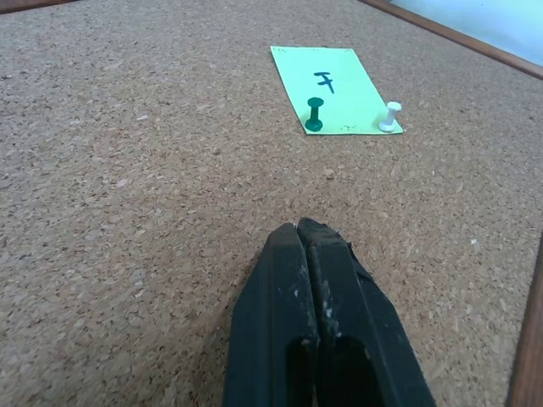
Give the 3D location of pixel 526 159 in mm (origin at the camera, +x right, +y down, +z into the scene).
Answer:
(124, -22, 160)

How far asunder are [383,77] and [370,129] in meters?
0.06

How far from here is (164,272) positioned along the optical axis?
3.66 inches

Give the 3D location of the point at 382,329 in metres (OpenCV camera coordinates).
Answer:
(0.020, 0.023, 0.061)

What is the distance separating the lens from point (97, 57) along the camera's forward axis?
0.15m

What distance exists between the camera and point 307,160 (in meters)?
0.13

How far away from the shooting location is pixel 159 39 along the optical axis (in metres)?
0.17

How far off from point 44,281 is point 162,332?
3.4cm

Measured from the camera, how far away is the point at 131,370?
3.02 inches

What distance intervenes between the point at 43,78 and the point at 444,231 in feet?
0.56

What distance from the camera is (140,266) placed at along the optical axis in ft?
0.30

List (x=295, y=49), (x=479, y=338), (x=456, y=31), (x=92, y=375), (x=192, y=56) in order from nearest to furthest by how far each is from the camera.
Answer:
(x=92, y=375) < (x=479, y=338) < (x=192, y=56) < (x=295, y=49) < (x=456, y=31)

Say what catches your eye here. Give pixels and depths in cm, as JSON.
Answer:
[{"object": "note", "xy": [327, 84], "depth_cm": 17.3}]

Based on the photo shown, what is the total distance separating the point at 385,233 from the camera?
0.12m

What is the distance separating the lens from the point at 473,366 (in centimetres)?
9.0

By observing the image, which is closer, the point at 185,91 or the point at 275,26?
the point at 185,91

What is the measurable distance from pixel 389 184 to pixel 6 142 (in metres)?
0.14

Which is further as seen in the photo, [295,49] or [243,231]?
[295,49]
